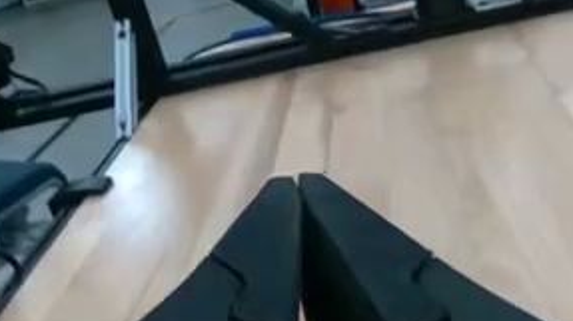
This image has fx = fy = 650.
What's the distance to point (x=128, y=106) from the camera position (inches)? around 22.0 inches
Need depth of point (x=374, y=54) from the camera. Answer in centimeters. around 58.7 centimeters
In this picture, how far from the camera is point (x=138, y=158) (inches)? around 20.0 inches
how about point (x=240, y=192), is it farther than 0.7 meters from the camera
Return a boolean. false
